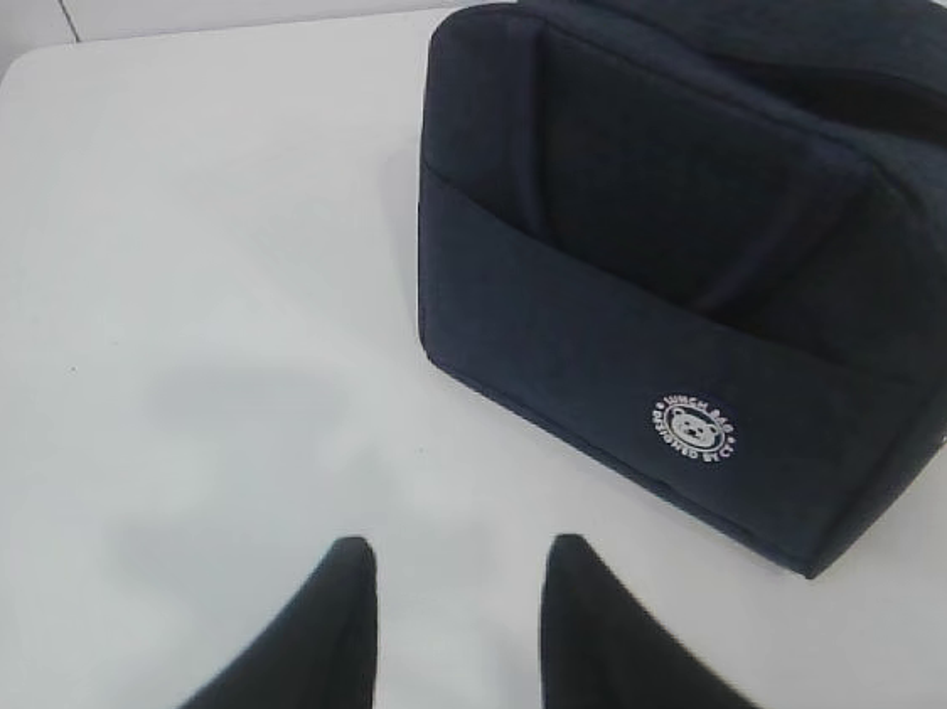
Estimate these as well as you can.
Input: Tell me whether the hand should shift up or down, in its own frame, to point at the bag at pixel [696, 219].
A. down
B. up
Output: B.
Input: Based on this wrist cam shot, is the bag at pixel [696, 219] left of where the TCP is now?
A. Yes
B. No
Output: B.
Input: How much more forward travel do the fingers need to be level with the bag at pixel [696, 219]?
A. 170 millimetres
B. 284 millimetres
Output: A.
